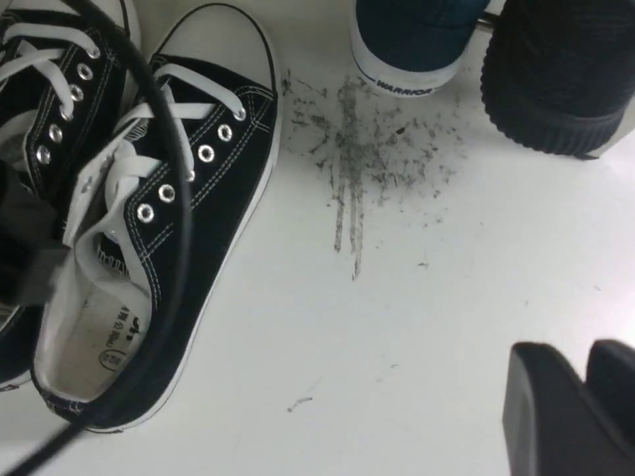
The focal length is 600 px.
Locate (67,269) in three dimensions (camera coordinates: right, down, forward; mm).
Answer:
(-126, 16, 307)

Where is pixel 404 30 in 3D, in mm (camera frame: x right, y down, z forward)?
(44, -104, 303)

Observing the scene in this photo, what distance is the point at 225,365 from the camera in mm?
364

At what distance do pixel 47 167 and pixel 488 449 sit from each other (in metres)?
0.298

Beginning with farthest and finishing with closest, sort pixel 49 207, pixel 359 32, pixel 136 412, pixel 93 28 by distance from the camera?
pixel 93 28 → pixel 359 32 → pixel 136 412 → pixel 49 207

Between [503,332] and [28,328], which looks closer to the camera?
[28,328]

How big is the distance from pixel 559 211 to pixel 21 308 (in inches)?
13.61

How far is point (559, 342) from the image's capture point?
395 mm

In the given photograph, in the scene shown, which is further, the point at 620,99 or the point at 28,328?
the point at 620,99

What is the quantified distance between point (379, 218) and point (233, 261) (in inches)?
4.03

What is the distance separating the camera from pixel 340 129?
423mm

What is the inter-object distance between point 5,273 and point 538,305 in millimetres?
324

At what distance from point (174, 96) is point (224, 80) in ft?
0.112

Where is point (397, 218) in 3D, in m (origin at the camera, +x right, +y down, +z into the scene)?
(0.055, -0.013, 0.408)

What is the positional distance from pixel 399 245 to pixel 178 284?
0.500 ft

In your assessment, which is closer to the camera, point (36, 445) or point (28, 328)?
point (28, 328)

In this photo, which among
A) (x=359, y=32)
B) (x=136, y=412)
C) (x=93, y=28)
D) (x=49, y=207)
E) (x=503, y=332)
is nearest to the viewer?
(x=49, y=207)

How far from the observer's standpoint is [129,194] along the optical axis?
1.011ft

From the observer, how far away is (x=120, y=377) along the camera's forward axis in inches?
11.25

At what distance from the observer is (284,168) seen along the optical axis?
1.339 feet

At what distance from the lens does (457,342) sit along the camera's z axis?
386mm

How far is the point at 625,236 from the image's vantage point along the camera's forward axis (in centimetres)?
42.6

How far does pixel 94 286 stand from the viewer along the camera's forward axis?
0.347 metres
